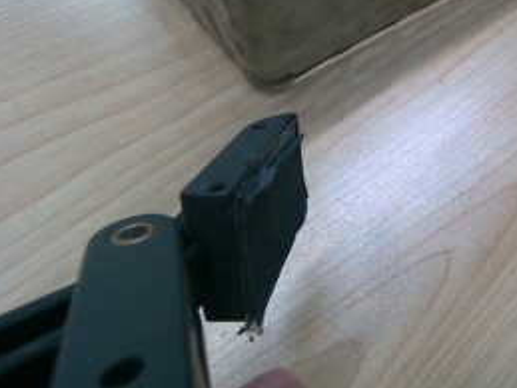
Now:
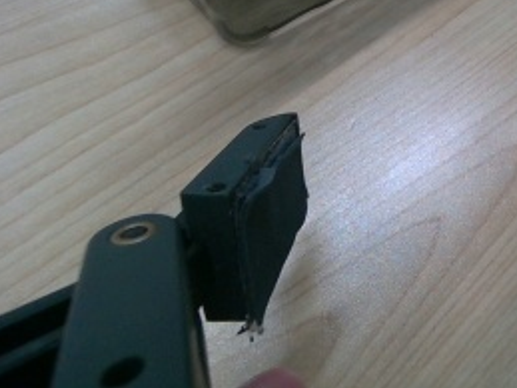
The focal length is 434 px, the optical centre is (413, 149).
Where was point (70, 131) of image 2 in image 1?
[114, 169]
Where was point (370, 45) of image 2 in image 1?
[384, 89]
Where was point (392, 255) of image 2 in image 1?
[408, 284]
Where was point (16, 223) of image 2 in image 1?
[69, 255]
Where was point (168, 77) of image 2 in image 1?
[202, 119]
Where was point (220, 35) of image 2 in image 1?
[248, 80]
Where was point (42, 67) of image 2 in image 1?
[88, 109]
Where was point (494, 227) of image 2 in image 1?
[499, 258]
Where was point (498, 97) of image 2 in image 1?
[500, 138]
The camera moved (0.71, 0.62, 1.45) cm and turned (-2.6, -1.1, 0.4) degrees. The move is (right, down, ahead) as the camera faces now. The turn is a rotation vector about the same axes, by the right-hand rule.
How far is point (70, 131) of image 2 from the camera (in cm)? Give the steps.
Match in image 1: (114, 169)
Lens distortion: small
Without the rotation = (114, 169) rotated by (2.6, 1.1, -0.4) degrees = (127, 151)
Parallax in x = 127 - 70 = 57 px
Pixels from centre = 127 - 413 = -286 px
Depth = (focal length * move right - pixels from centre * move ahead) / parallax = (434 * 0.71 - (-286) * 1.45) / 57 = (308.14 - (-414.7)) / 57 = 722.84 / 57 = 12.7 cm
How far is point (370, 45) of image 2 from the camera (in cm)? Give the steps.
Match in image 1: (384, 89)
Lens distortion: small
Without the rotation = (384, 89) rotated by (2.6, 1.1, -0.4) degrees = (392, 69)
Parallax in y = 69 - 45 = 24 px
Pixels from centre = 69 - 149 = -80 px
Depth = (focal length * move down - pixels from centre * move ahead) / parallax = (434 * 0.62 - (-80) * 1.45) / 24 = (269.08 - (-116)) / 24 = 385.08 / 24 = 16.0 cm
